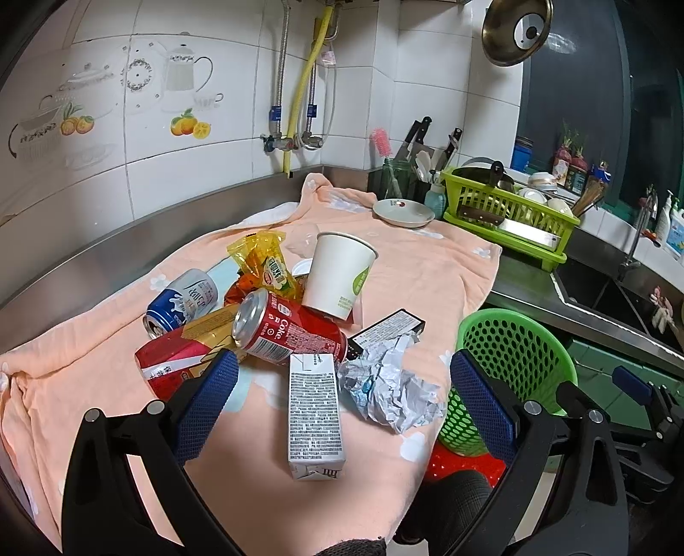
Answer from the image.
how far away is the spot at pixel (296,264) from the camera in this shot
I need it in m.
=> Somewhere near 0.496 metres.
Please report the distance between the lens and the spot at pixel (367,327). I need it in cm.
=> 34.2 centimetres from the camera.
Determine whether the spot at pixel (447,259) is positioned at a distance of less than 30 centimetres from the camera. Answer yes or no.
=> No
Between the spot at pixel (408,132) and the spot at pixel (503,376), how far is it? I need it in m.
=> Best guess: 0.878 metres.
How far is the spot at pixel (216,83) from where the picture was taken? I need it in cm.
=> Maybe 39.1 centimetres.
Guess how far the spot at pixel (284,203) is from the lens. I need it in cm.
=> Close to 71.7 centimetres.
